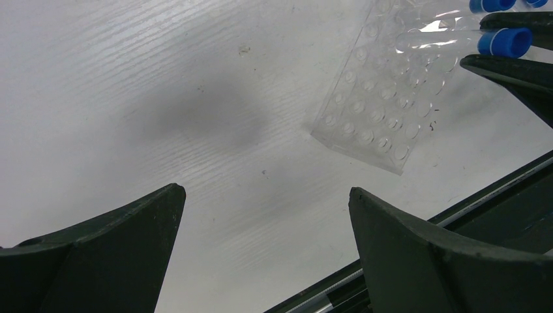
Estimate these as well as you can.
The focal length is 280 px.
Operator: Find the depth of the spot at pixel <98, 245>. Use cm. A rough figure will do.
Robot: ~8 cm.
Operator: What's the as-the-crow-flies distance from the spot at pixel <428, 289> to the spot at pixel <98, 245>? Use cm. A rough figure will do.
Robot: ~9 cm.
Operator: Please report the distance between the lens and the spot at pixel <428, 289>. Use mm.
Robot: ~72 mm.
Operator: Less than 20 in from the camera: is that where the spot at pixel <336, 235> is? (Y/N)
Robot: Y.
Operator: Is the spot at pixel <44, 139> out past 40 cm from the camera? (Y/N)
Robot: N.
